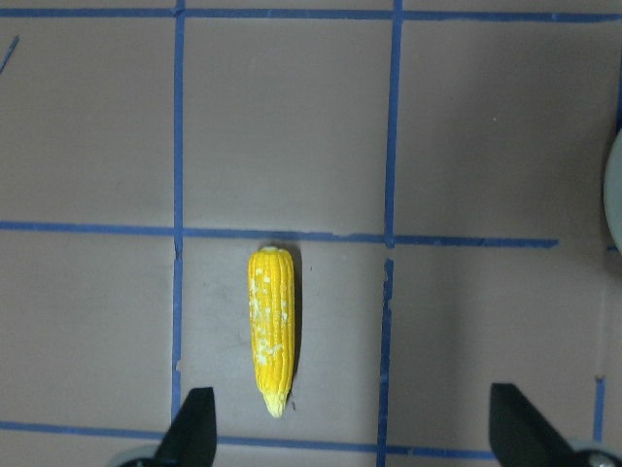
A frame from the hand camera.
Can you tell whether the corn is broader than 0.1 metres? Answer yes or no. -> no
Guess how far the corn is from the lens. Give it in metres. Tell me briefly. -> That's 0.470 metres.
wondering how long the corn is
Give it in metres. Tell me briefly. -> Somewhere around 0.187 metres.
